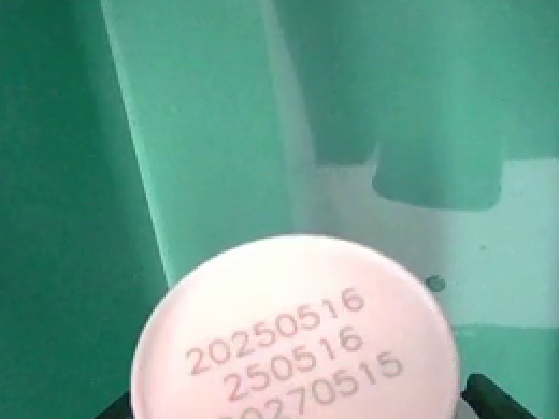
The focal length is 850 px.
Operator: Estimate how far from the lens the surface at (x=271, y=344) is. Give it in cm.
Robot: Approx. 8.6 cm
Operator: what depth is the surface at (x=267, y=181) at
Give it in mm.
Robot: Approx. 203 mm
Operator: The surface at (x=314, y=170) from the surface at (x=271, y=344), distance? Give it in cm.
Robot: Approx. 11.5 cm
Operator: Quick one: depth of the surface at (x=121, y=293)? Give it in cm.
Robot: Approx. 20.6 cm
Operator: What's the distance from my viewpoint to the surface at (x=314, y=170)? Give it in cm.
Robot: Approx. 19.8 cm
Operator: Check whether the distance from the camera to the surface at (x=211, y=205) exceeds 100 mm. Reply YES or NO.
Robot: YES
